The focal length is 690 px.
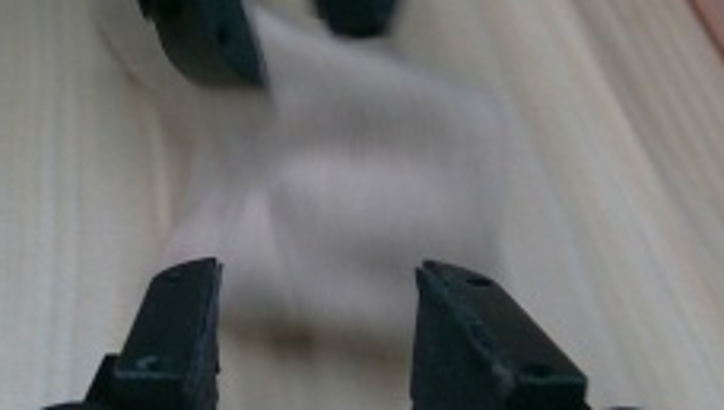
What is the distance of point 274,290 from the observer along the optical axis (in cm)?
15.5

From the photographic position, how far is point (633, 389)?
0.17 m

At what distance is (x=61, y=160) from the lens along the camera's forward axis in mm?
174

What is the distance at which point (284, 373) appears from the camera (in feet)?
0.51

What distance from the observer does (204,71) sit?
140mm

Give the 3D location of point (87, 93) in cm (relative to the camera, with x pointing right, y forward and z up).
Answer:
(-7.7, 18.8, 3.2)

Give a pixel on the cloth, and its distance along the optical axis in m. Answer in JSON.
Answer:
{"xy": [357, 182], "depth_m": 0.159}

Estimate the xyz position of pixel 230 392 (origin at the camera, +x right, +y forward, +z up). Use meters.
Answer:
(-0.029, 0.149, -0.042)

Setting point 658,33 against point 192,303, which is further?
point 658,33

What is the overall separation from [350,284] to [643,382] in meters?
0.07

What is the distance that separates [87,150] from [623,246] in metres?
0.14

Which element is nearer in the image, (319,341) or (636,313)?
(319,341)

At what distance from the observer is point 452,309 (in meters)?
0.09

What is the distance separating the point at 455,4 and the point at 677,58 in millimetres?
72

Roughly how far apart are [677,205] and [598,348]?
55 mm

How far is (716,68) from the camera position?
24.2 cm

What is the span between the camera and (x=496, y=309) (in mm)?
90

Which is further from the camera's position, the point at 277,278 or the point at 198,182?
the point at 198,182
